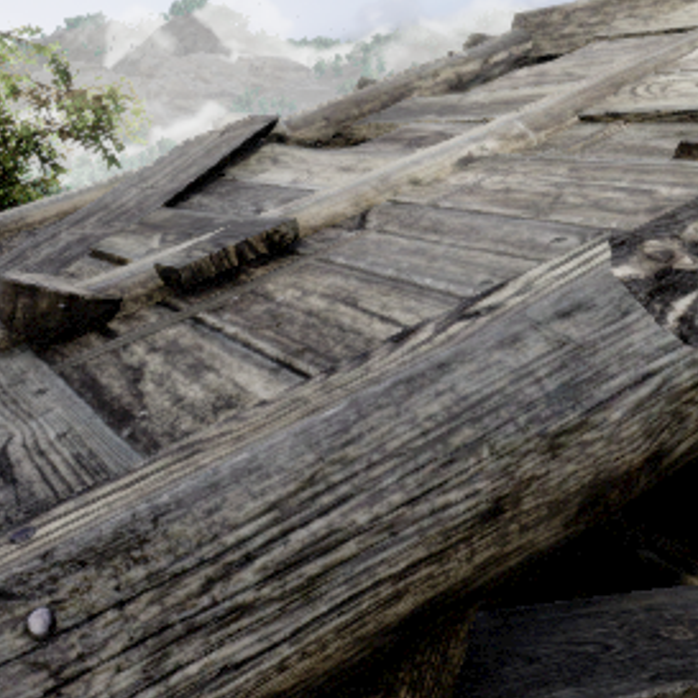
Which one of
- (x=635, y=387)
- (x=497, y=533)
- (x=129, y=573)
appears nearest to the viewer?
(x=129, y=573)

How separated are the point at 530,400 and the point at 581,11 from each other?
6468 millimetres

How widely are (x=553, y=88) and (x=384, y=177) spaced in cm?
172

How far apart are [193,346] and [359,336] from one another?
0.64 meters

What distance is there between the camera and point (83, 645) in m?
1.24

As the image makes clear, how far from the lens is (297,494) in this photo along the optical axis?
146 centimetres

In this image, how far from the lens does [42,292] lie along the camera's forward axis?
3.15 meters

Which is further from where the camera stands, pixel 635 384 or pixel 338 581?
pixel 635 384

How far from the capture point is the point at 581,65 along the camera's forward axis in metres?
5.69

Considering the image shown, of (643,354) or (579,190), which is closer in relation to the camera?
(643,354)

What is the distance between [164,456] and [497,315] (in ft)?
2.51

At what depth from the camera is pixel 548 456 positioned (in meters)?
1.64

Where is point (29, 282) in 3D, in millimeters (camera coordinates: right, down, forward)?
(-1325, -275, 3193)

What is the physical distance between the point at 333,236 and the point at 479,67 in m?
4.28

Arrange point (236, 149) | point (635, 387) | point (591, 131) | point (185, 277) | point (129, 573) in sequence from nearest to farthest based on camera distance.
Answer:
point (129, 573), point (635, 387), point (185, 277), point (591, 131), point (236, 149)

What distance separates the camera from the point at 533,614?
241 cm

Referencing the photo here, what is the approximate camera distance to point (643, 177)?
11.3 ft

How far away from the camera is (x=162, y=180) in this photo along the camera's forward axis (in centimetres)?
518

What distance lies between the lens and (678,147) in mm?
3563

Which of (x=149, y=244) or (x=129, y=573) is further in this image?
(x=149, y=244)

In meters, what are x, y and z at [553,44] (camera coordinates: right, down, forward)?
(1.68, -2.63, 7.46)

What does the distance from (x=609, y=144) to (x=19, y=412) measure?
118 inches

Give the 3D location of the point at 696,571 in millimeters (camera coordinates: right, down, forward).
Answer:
(1365, 902, 3670)
